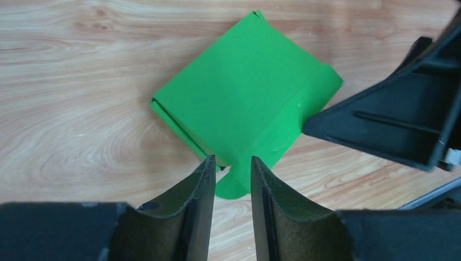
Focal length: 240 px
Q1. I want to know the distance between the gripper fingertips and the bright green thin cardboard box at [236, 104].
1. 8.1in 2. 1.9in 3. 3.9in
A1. 2.

